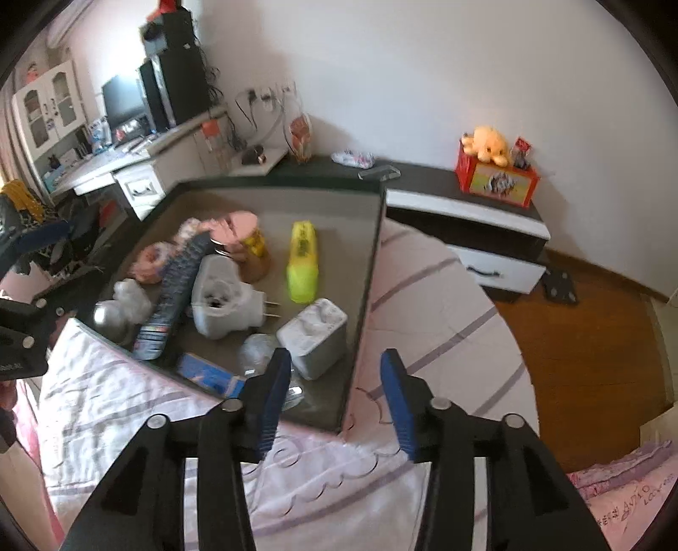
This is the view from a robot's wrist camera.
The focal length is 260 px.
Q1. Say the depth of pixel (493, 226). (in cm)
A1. Approx. 79.1 cm

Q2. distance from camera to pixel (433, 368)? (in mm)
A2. Approx. 180 mm

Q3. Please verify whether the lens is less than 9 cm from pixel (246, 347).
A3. No

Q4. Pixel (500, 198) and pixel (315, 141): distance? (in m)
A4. Approx. 0.847 m

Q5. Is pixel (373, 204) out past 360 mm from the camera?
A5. No

